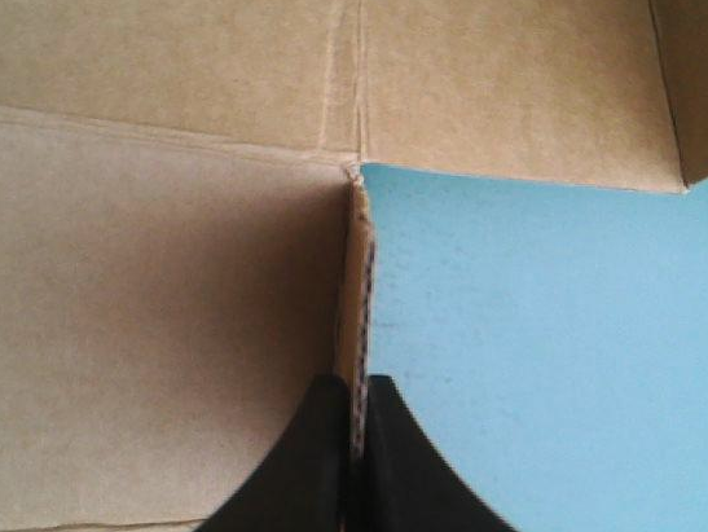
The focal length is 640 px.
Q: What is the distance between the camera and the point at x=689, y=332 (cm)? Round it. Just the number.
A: 41
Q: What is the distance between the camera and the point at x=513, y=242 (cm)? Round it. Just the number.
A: 34
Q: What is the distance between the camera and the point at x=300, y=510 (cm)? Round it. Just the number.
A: 8
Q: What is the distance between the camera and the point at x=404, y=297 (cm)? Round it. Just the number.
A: 31
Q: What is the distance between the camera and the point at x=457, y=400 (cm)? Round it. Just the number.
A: 32
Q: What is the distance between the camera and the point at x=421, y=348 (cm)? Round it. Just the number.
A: 31
